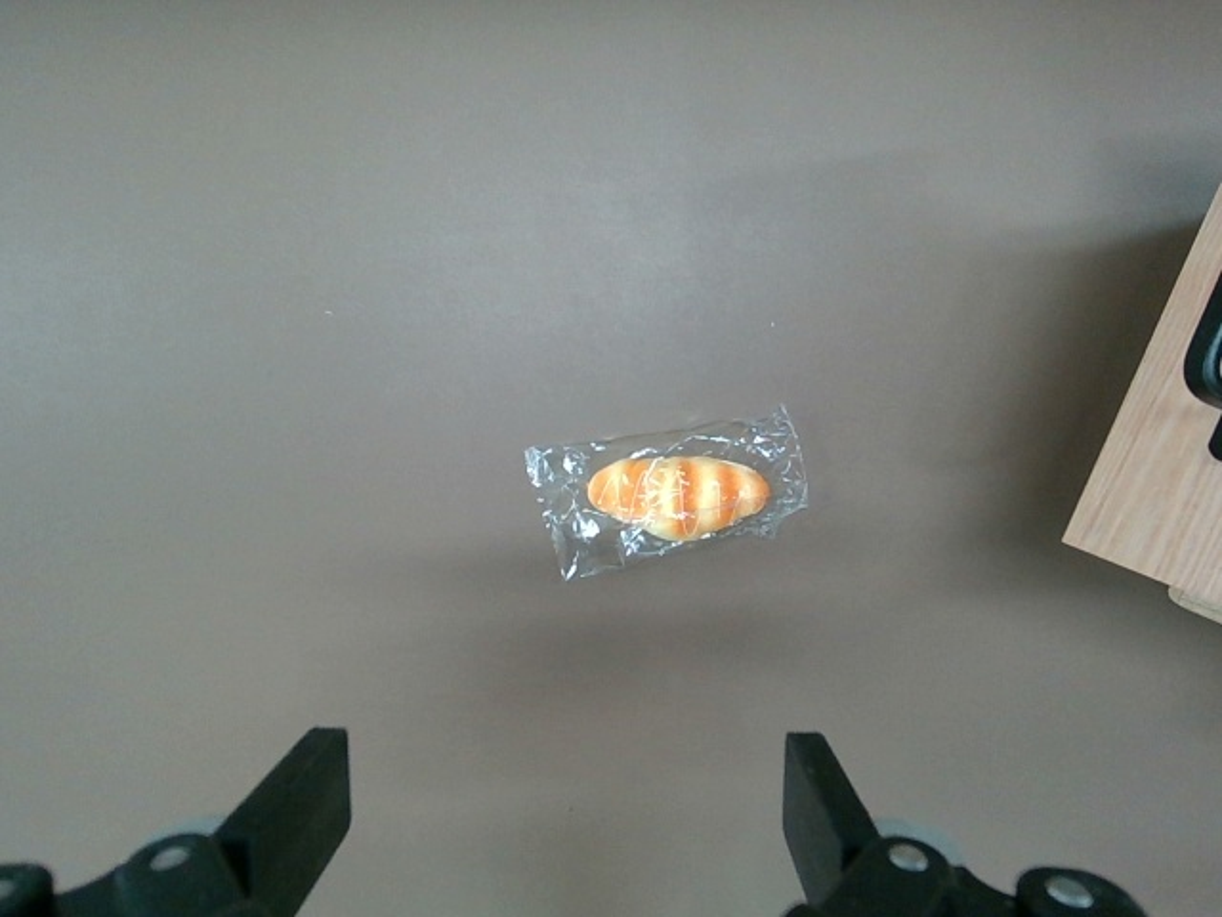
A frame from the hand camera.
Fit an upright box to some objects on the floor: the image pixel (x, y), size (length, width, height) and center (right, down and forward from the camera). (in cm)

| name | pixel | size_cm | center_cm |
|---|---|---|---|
| plastic wrapped bread | [615, 503] | [20.0, 10.0, 2.8] | [4.5, 2.5, 54.9] |

